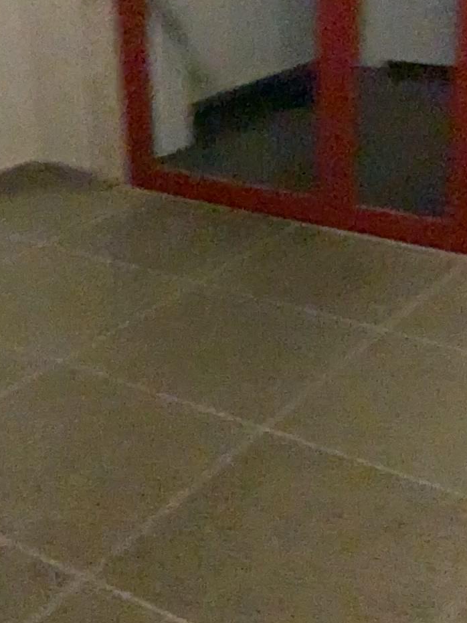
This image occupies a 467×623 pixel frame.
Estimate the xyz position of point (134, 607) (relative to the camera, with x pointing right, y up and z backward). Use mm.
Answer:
(-196, -587, -2186)

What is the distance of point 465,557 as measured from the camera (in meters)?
2.28

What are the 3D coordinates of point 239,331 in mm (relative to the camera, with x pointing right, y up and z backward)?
(19, -61, -3305)

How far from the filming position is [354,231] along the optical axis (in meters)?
3.92

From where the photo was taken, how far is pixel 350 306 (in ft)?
11.3

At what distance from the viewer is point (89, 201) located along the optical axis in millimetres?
4416

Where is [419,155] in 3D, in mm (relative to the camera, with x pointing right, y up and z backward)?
(793, 660, -4457)

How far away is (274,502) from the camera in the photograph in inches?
98.3

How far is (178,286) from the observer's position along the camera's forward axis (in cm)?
363

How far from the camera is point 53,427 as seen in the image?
283cm

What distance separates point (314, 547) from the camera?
234 centimetres

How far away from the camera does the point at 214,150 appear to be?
4.86 metres
